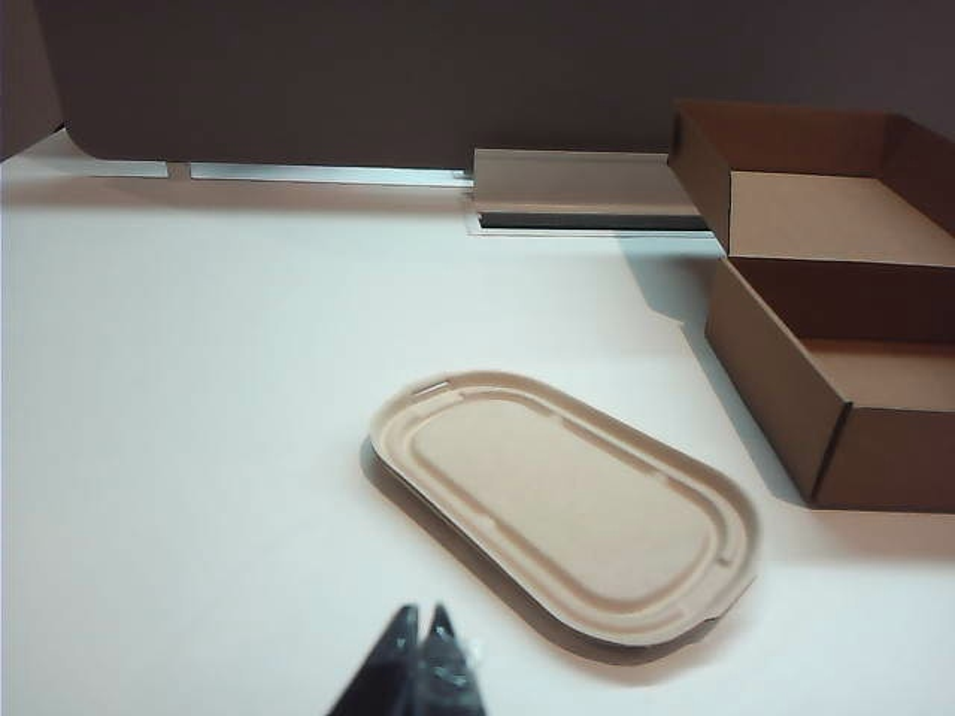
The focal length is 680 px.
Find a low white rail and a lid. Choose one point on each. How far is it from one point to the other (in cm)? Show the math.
Low white rail: at (582, 185), depth ≈ 74.8 cm
Lid: at (566, 506), depth ≈ 32.4 cm
Difference across the image ≈ 27.1 cm
Depth difference = 74.8 − 32.4 = 42.4 cm
Total distance = √(difference across the image² + depth difference²) = √(27.1² + 42.4²) = 50.3 cm
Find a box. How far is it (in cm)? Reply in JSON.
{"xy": [836, 351], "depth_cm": 48.6}
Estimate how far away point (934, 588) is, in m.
0.302
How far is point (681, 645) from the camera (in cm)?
26.9
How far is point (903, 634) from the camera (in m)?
0.279
